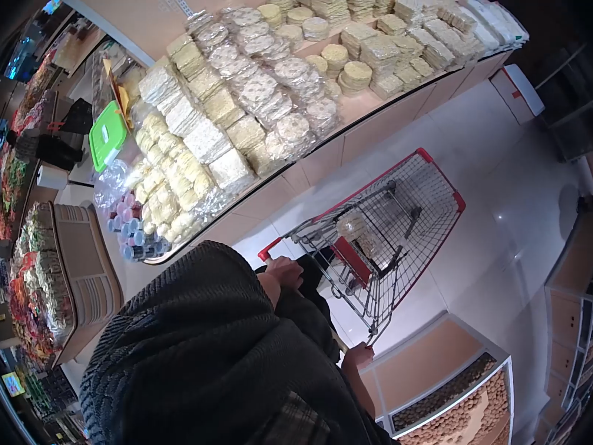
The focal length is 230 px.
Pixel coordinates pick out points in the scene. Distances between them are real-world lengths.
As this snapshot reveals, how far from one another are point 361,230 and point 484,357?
1051 mm

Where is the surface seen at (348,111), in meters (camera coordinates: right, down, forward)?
(0.229, -0.484, 0.892)

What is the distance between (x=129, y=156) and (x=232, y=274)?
87.5cm

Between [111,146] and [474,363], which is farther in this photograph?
[474,363]

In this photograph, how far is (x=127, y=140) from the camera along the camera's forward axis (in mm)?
727

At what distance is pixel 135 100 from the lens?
0.65 m

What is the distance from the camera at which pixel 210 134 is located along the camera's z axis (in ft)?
2.21

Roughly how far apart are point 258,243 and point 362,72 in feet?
4.00

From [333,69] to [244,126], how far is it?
1.610 feet

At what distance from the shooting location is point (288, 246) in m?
1.58

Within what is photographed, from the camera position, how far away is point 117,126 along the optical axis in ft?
2.16

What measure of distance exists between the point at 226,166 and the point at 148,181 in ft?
1.23

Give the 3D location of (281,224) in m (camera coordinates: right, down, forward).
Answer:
(-0.107, 0.016, 1.644)

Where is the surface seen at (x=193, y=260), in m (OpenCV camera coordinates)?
(-0.133, 0.048, 0.270)

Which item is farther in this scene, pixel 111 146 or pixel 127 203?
pixel 127 203

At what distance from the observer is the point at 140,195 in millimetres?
793

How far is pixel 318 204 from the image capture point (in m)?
1.77

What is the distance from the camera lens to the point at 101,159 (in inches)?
26.58

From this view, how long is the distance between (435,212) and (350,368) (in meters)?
0.91

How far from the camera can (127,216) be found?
79.1 cm
